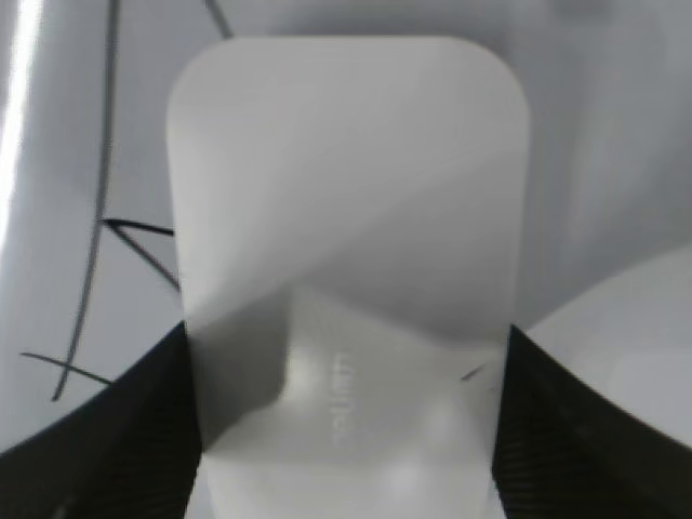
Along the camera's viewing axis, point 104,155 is 119 millimeters out.
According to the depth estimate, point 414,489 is 108 millimeters from the camera.
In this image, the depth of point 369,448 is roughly 106 millimeters.
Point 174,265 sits 129 millimeters from the camera.
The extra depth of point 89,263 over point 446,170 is 40 millimeters.
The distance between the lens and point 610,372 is 130 millimeters.
